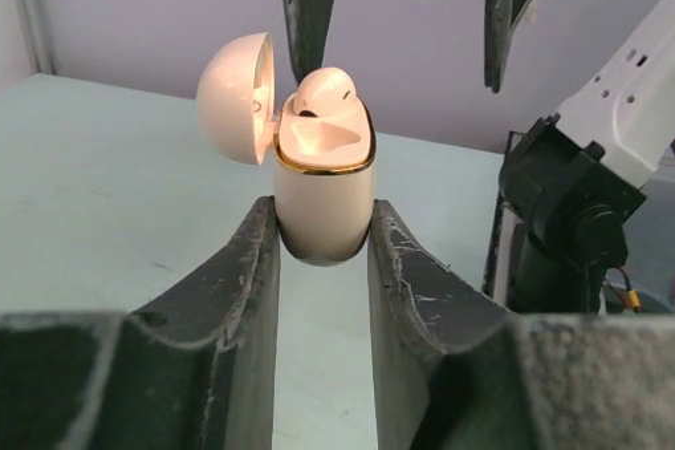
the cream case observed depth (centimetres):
12.6
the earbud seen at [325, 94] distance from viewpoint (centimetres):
13.0
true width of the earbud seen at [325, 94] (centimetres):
1.3
